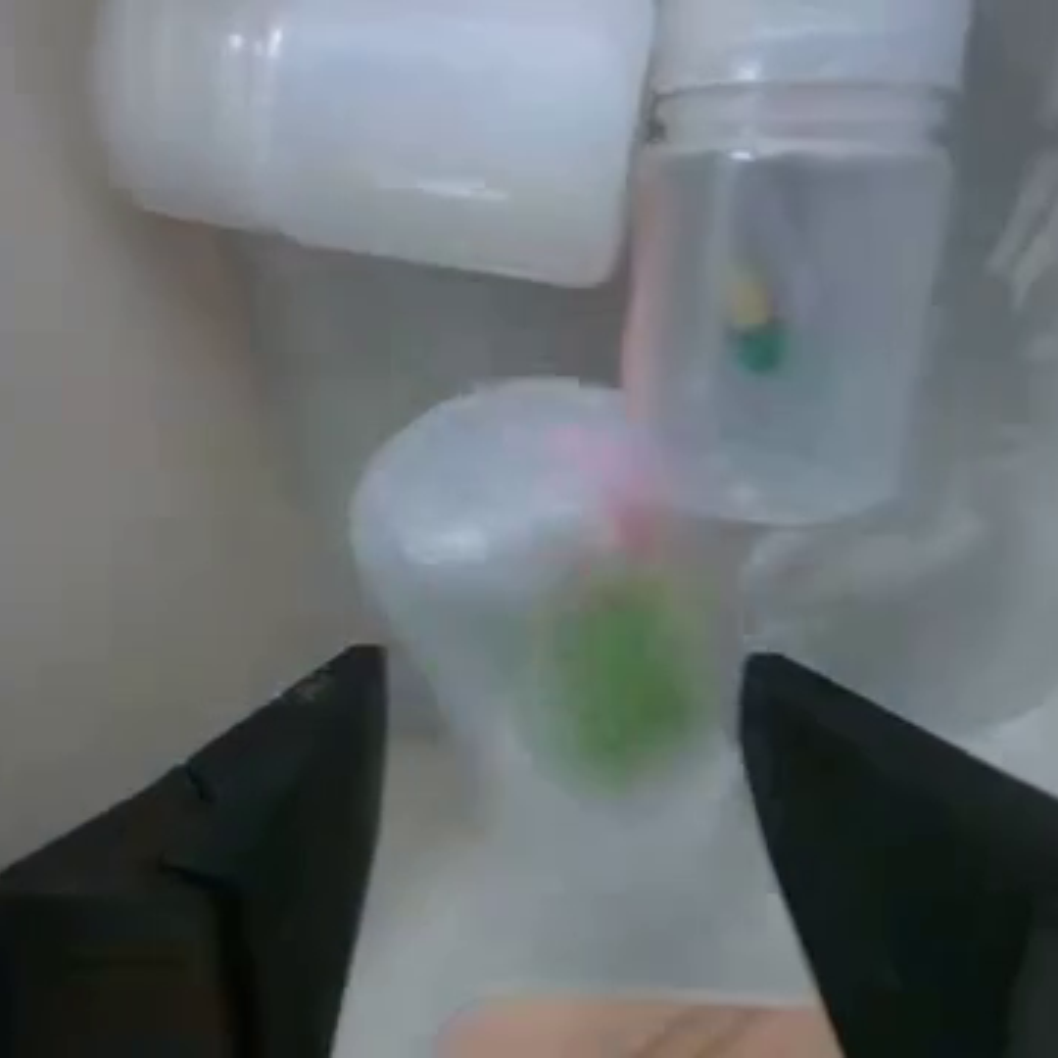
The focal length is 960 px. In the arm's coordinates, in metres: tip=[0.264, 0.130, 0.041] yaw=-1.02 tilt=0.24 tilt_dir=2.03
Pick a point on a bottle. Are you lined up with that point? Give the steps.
Bottle: at (794, 177)
Where the gripper would land: (618, 585)
Error right in the image ≈ 0.018 m
Error up in the image ≈ 0.057 m
Image right, in the arm's axes = (cos(yaw), sin(yaw)) = (cos(-1.02), sin(-1.02)) = (0.523, -0.852)
Image up, in the arm's axes = (-sin(yaw), cos(yaw)) = (0.852, 0.523)
Move = error right × image right + error up × image up = 0.018 × (0.523, -0.852) + 0.057 × (0.852, 0.523) = (0.058, 0.014) m
Goal = tip + move = (0.264, 0.130) + (0.058, 0.014) = (0.322, 0.144) m
Length of the move = √(0.058² + 0.014²) = 0.060 m
Lined up (within 0.02 m)? 0.060 ≥ 0.02, so no
